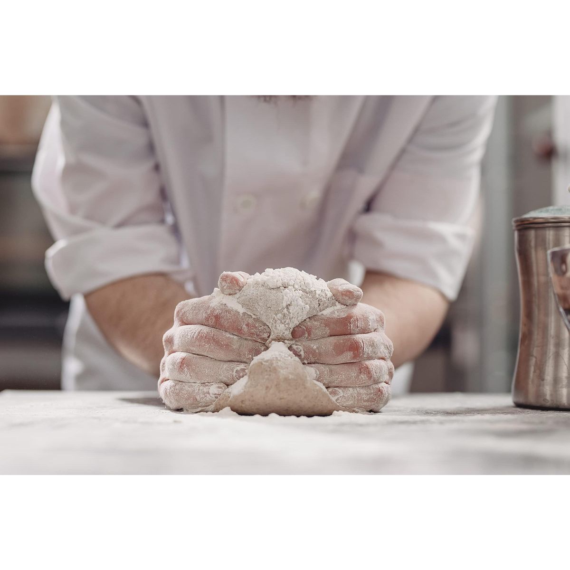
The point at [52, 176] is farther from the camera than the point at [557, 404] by 11.8 inches.
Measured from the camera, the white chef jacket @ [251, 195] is 41.7 inches away.
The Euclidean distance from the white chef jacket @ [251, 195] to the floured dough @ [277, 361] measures 12.3 inches.
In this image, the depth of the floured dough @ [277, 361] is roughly 31.3 inches.
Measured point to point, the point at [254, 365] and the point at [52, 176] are 18.6 inches apart.
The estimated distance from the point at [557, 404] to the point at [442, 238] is 11.8 inches.
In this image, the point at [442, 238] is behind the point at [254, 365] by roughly 11.8 inches.
